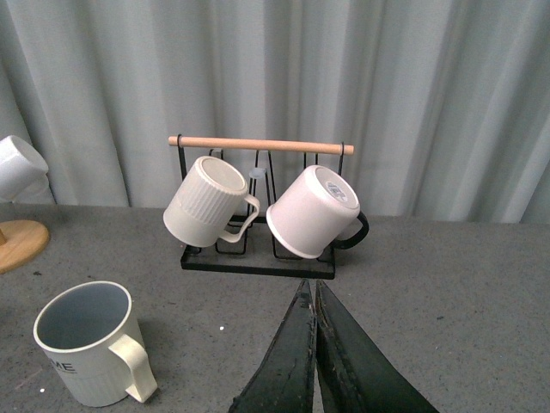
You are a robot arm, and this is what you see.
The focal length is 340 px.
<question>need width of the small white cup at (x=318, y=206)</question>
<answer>Looks like 0.112 m.</answer>
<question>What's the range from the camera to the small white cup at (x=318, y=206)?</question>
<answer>Around 0.400 m.</answer>
